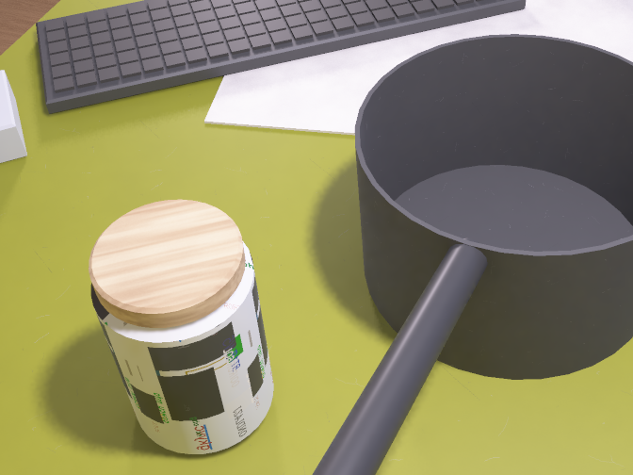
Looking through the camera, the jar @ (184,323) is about 42.1 cm away.
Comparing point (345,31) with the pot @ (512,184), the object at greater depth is point (345,31).
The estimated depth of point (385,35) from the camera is 77.6 cm.
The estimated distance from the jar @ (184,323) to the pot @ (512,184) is 31.4 cm.
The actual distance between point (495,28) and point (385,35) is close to 10.0 cm.
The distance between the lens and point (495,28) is 78.4 cm.
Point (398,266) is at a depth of 50.8 cm.
